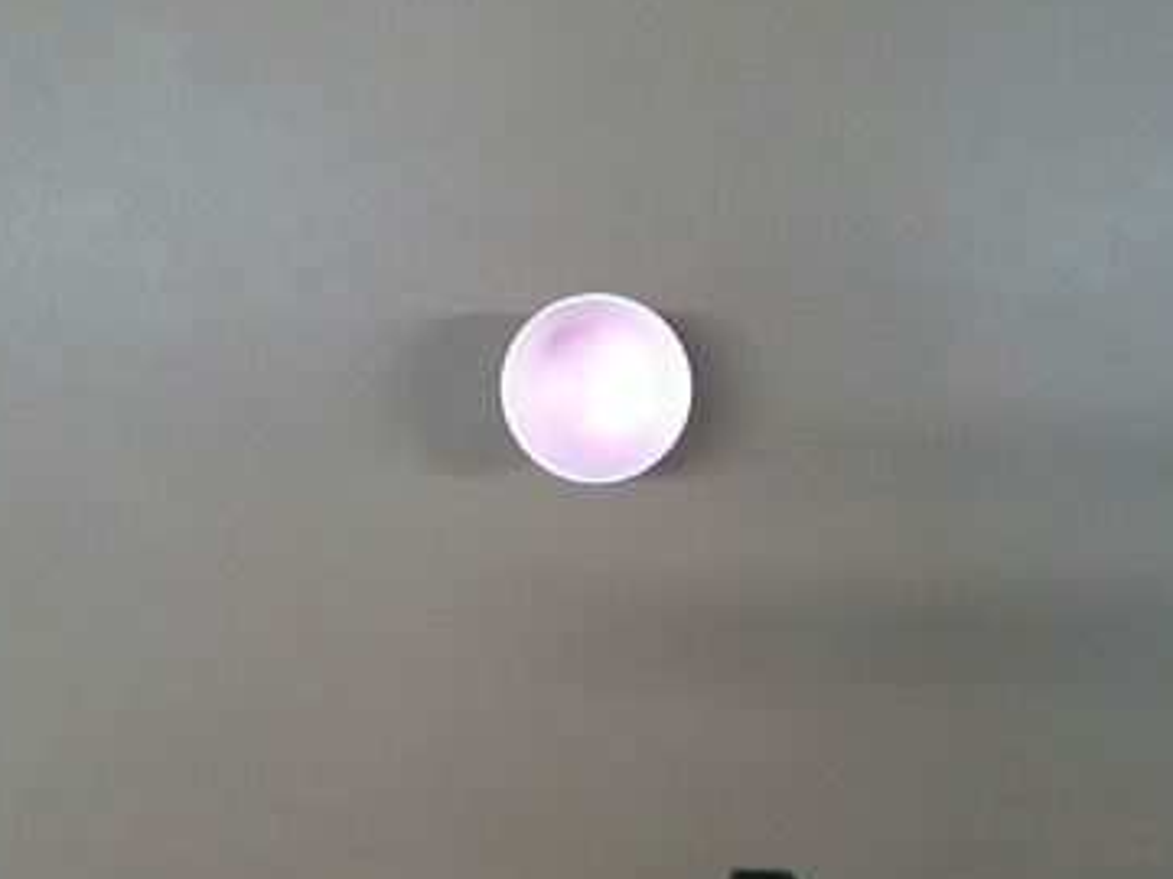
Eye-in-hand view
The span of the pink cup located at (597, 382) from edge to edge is 0.082 m.
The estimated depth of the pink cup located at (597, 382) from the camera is 0.574 m.
